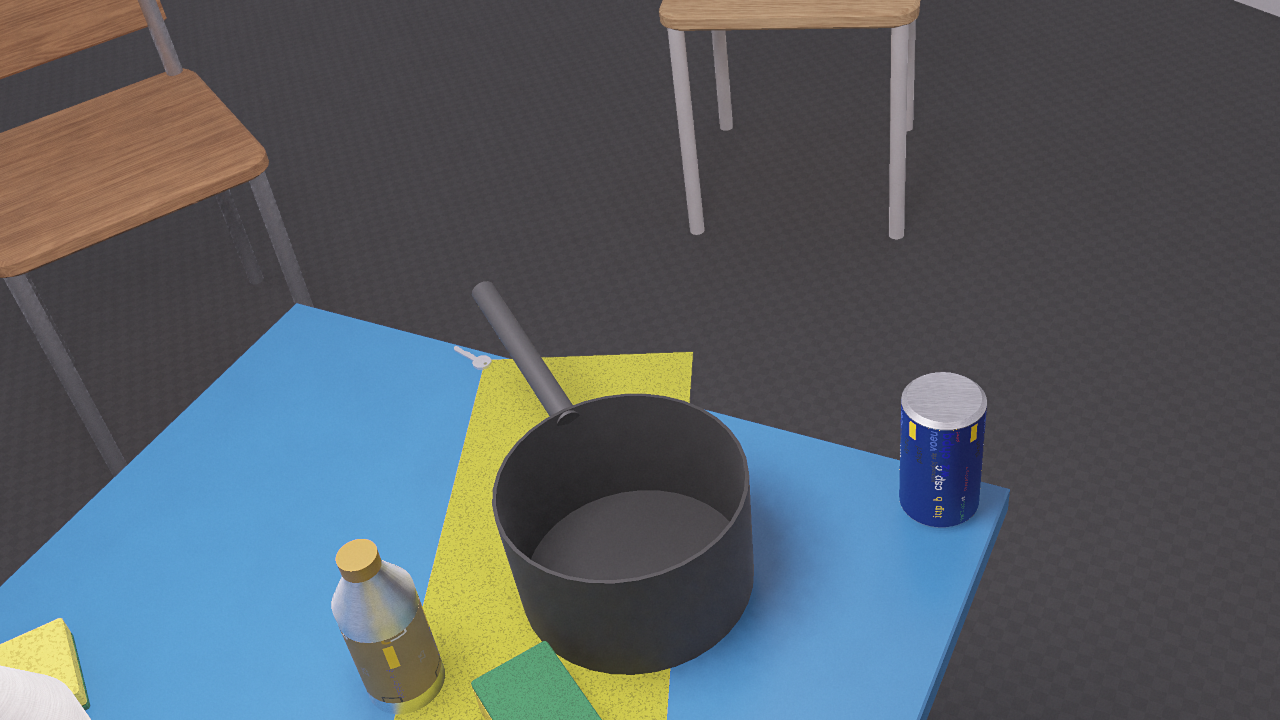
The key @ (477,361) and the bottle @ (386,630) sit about 418 mm from each other.
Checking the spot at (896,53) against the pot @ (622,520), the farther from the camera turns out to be the spot at (896,53).
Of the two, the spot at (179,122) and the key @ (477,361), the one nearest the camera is the key @ (477,361).
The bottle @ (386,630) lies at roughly 929 mm from the camera.
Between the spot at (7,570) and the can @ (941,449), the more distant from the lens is the spot at (7,570).
